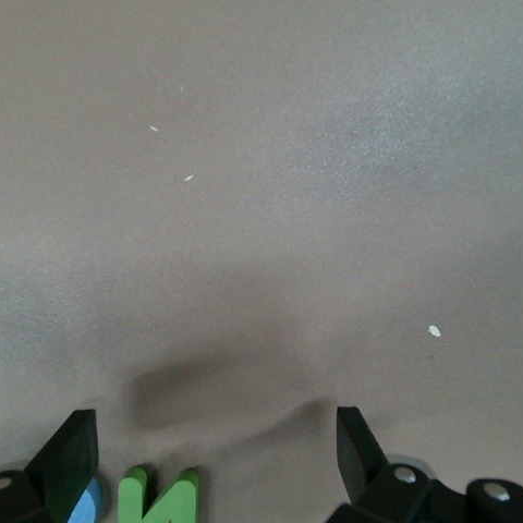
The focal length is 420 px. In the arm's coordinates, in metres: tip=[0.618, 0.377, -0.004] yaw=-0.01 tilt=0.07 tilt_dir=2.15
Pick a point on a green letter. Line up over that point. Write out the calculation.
Green letter: pixel (174, 506)
Spot straight below the gripper: (216, 416)
Offset right in the picture ≈ -0.016 m
Offset up in the picture ≈ -0.031 m
Picture right, in the arm's axes = (cos(yaw), sin(yaw)) = (cos(-0.01), sin(-0.01)) = (1.000, -0.010)
Picture up, in the arm's axes = (-sin(yaw), cos(yaw)) = (0.010, 1.000)
Move = offset right · picture right + offset up · picture up = -0.016 · (1.000, -0.010) + (-0.031) · (0.010, 1.000) = (-0.016, -0.031) m
Goal = tip + move = (0.618, 0.377) + (-0.016, -0.031) = (0.602, 0.346) m
Distance to move = √((-0.016)² + (-0.031)²) = 0.035 m
Lined up already (within 0.02 m)? 0.035 ≥ 0.02, so no
